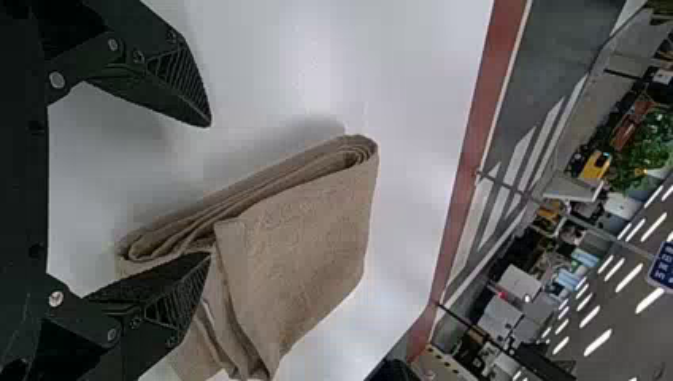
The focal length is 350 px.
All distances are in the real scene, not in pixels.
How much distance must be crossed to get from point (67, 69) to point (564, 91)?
18.209ft

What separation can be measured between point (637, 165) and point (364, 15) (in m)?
10.350

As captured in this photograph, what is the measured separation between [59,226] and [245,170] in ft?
0.374

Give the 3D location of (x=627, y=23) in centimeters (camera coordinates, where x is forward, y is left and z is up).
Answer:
(531.3, -453.7, 259.2)

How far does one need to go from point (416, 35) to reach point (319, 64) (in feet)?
0.407

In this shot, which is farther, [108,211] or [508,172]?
[508,172]

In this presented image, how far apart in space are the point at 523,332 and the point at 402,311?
897.3 centimetres

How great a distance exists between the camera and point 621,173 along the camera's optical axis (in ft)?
25.460

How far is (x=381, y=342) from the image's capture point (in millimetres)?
786

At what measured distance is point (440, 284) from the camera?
465.5 centimetres

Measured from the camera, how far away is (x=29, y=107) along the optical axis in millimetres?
90

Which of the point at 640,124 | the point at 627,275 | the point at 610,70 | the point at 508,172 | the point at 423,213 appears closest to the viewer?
the point at 423,213

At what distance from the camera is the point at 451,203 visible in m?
3.347

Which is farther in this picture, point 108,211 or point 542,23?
point 542,23

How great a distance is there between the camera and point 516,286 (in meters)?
7.455

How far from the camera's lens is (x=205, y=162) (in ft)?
0.749

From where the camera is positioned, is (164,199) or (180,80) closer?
(180,80)

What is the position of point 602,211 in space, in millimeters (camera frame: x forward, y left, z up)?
(9729, -7595, -654)

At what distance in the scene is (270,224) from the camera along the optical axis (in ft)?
0.841

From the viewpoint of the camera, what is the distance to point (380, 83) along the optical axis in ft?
1.054

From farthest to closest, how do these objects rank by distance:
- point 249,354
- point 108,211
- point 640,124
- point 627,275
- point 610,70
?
point 640,124, point 627,275, point 610,70, point 249,354, point 108,211

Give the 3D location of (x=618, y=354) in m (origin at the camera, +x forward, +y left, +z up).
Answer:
(5.697, -4.710, -2.776)

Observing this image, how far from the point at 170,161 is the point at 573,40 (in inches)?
187.31
